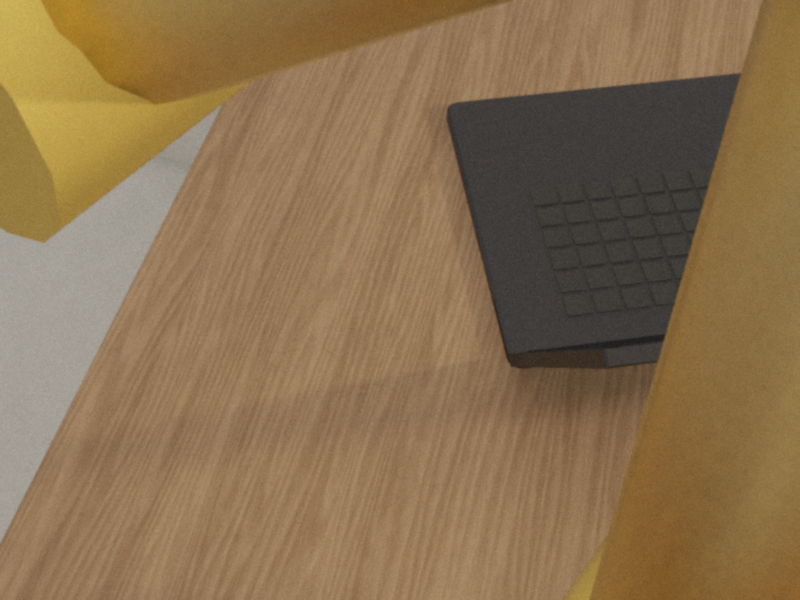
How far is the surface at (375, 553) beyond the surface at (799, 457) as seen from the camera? 362 millimeters, approximately.
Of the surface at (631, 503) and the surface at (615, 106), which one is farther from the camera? The surface at (615, 106), by depth.
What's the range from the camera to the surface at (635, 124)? Maybe 760 millimeters.
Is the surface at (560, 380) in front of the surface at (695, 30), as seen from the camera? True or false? true
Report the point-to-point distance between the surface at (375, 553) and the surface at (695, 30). Around 516 millimeters.
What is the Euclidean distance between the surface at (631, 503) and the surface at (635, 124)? Just about 517 millimeters.
